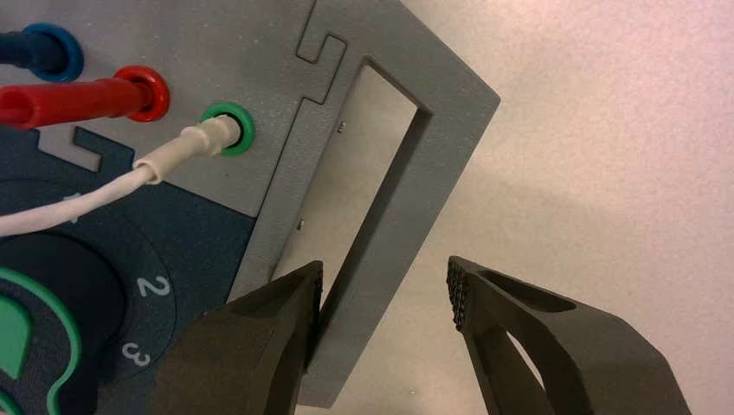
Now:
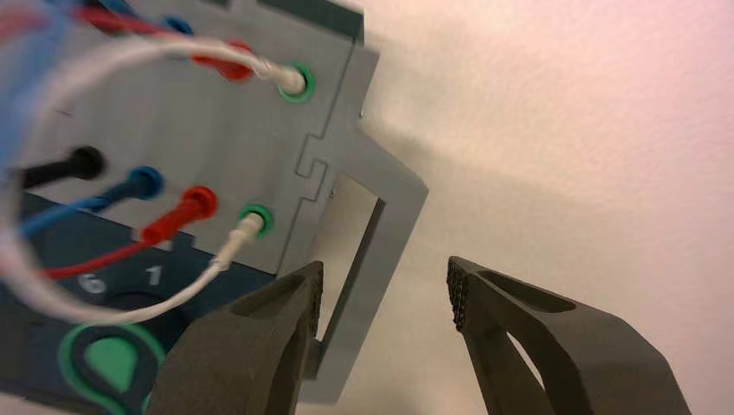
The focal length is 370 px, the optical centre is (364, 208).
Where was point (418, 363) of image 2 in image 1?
[420, 372]
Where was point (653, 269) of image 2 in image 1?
[722, 266]
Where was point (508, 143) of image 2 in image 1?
[550, 97]
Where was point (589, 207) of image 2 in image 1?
[649, 185]
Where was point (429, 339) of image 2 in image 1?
[435, 344]
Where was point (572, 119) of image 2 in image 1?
[639, 66]
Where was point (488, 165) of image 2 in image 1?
[522, 127]
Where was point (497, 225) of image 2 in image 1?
[528, 206]
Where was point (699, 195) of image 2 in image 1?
out of view
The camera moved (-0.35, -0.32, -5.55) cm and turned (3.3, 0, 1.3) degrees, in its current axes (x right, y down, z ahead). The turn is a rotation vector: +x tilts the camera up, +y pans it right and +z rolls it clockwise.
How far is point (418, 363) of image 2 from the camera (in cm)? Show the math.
Same point in image 1: (420, 372)
Lens distortion: small
Corrected for the turn = (420, 372) rotated by (-3.3, 0, -1.3) degrees = (426, 397)
Shift in y = 397 - 363 = 34 px
Pixels from centre = 397 - 208 = 189 px
Depth = (focal length * move down - pixels from centre * move ahead) / shift = (370 * (-0.32) - 189 * (-5.55)) / 34 = (-118.4 - (-1048.95)) / 34 = 930.55 / 34 = 27.4 cm
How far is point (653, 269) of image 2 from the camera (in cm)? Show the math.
Same point in image 1: (722, 266)
Lens distortion: small
Corrected for the turn = (722, 266) rotated by (-3.3, 0, -1.3) degrees = (727, 280)
Shift in x = 727 - 653 = 74 px
Pixels from centre = 727 - 364 = 363 px
Depth = (focal length * move right - pixels from centre * move ahead) / shift = (370 * (-0.35) - 363 * (-5.55)) / 74 = (-129.5 - (-2014.65)) / 74 = 1885.15 / 74 = 25.5 cm
